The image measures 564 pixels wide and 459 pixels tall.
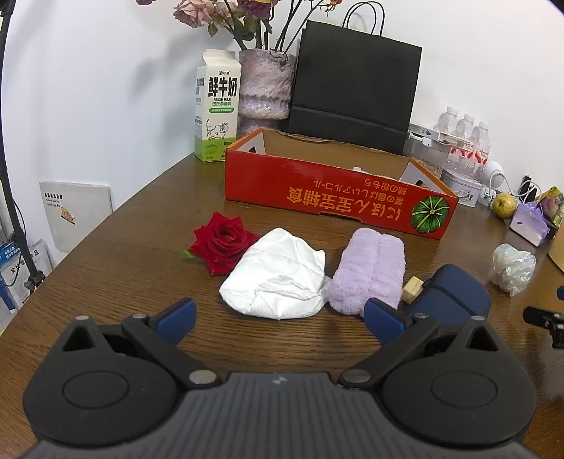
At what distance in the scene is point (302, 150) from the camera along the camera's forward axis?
523mm

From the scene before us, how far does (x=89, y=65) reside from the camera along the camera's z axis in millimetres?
513

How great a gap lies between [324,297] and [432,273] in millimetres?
158

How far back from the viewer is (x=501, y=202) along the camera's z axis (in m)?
0.49

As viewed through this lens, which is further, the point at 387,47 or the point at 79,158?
the point at 79,158

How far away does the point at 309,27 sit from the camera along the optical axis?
0.41 m

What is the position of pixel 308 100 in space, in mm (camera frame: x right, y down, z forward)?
(57, -275, 485)

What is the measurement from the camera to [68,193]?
0.72 metres

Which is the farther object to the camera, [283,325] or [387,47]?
[387,47]

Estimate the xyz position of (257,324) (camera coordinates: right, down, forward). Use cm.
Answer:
(-1.7, 6.4, 18.4)

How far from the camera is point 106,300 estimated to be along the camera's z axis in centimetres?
17.5

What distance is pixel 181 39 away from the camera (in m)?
0.50

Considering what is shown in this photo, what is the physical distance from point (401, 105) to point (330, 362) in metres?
0.51

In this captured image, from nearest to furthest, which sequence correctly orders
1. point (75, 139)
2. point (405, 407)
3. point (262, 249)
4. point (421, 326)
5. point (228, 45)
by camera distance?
point (405, 407) → point (421, 326) → point (262, 249) → point (228, 45) → point (75, 139)

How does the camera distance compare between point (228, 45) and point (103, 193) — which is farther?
point (103, 193)

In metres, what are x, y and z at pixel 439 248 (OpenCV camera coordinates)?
(0.221, 0.018, 0.320)

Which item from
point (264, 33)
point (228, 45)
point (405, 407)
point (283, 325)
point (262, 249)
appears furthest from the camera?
point (228, 45)

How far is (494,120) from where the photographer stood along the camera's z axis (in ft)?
1.74

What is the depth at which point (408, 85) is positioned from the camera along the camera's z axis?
0.43 m

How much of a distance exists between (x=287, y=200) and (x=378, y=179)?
120 millimetres

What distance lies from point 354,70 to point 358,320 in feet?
1.58

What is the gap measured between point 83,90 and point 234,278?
33.17 inches

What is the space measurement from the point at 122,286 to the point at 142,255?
0.05 meters
